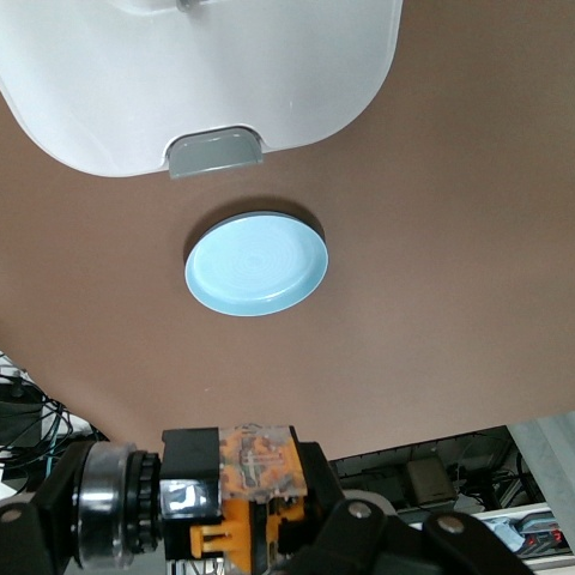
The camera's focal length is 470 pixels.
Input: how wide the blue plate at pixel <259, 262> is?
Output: Maybe 7.3 in.
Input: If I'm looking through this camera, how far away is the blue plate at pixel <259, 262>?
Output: Depth: 24.1 in.
